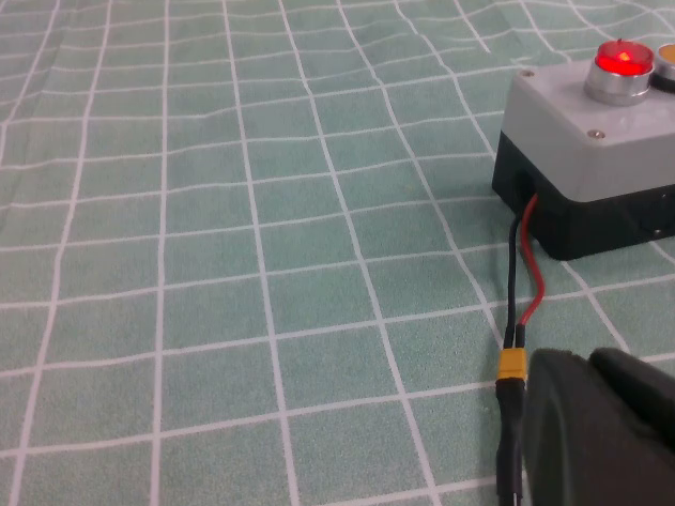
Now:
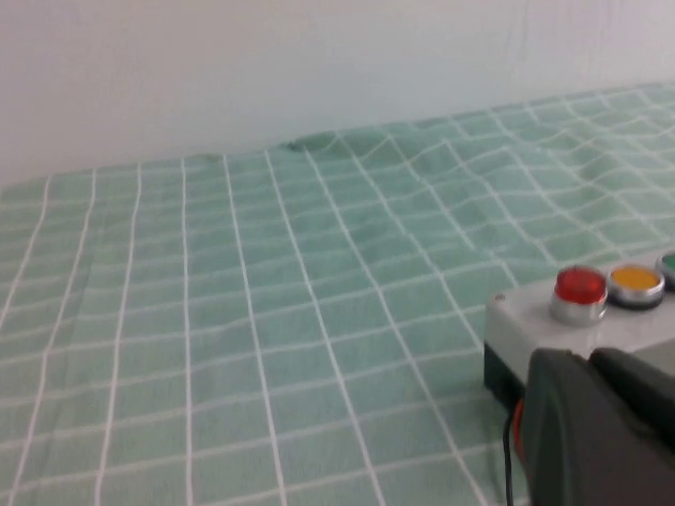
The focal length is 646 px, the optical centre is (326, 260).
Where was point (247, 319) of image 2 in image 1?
[233, 108]
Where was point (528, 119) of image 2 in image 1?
out of view
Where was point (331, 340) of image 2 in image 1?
[325, 136]
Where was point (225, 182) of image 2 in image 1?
out of view
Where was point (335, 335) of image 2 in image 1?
[331, 131]
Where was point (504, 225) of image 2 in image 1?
[529, 33]
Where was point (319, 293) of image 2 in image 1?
[315, 88]
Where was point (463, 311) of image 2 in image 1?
[475, 116]
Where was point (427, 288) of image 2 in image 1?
[437, 91]
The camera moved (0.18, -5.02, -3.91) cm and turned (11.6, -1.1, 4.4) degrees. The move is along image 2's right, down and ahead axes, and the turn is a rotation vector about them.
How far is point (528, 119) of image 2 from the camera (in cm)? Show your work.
In image 1: out of view, so can't triangulate
Depth ≈ 73.9 cm
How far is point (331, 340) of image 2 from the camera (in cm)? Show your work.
In image 1: (325, 136)
Lens distortion: small
Without the rotation = (325, 136) rotated by (-11.6, 1.1, -4.4) degrees = (333, 268)
Shift in y = 268 − 340 = -72 px
Pixels from centre = 268 − 260 = 8 px
Depth = (focal length × move down − pixels from centre × move ahead) ÷ shift = (646 × (-5.02) − 8 × (-3.91)) ÷ (-72) = (-3242.92 − (-31.28)) ÷ (-72) = -3211.64 ÷ (-72) = 44.6 cm
